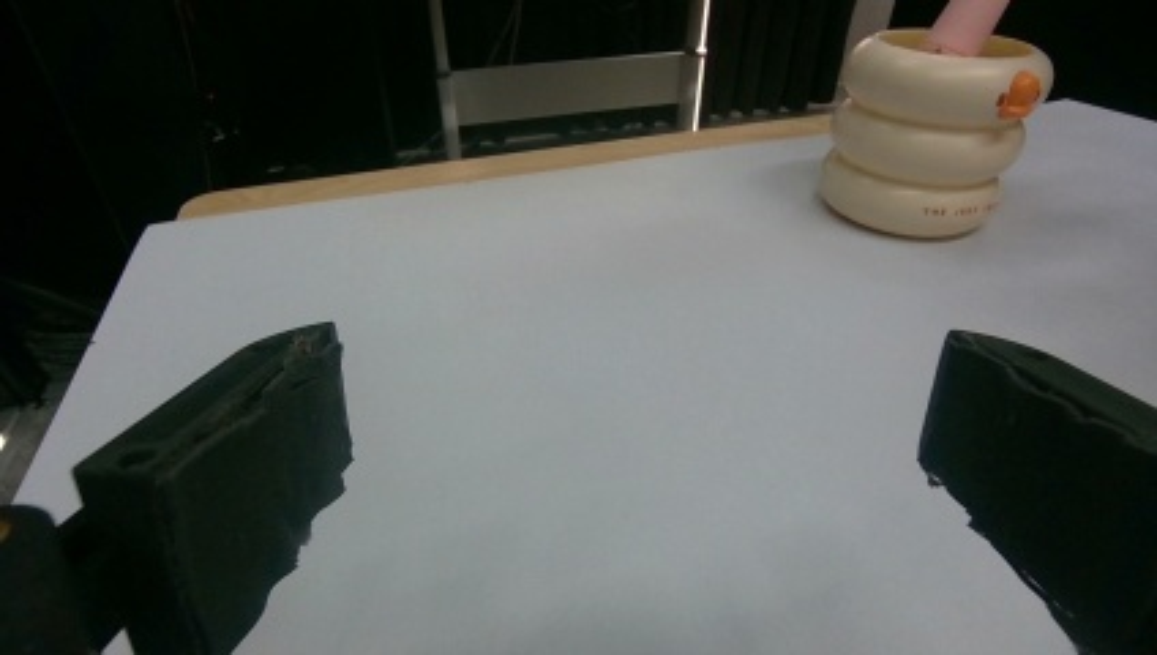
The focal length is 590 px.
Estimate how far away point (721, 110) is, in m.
2.27
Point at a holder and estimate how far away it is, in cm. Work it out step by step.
Position in the image: (937, 129)
Opposite edges: (843, 101), (1016, 159)
Size in pixels = √((1016 − 843)² + (159 − 101)²) = 182 px
True size ≈ 9.7 cm
Distance from the camera = focal length × true size ÷ size in pixels = 590 × 9.7 ÷ 182 = 31.4 cm
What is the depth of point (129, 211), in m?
1.12
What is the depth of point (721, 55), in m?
2.13
